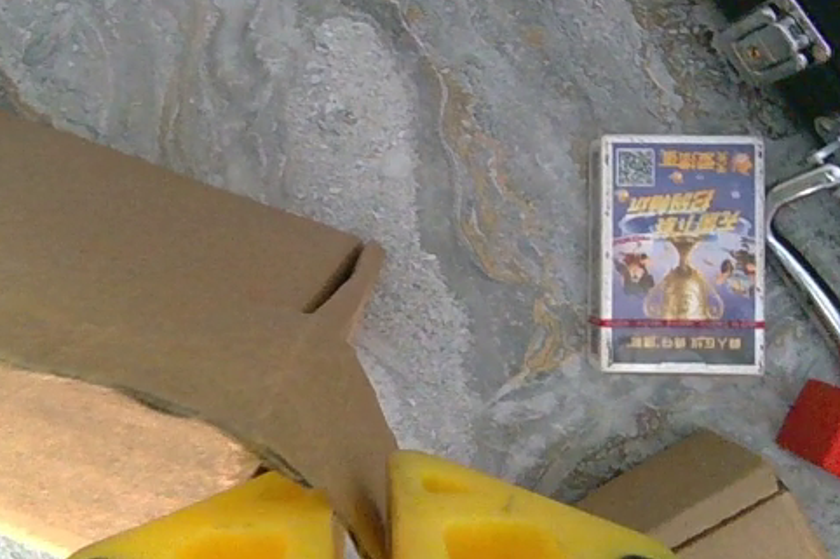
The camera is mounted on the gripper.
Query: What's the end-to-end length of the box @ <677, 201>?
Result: approximately 3 inches
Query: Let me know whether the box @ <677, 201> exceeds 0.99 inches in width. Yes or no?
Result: yes
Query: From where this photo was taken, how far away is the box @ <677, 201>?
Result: approximately 10 inches
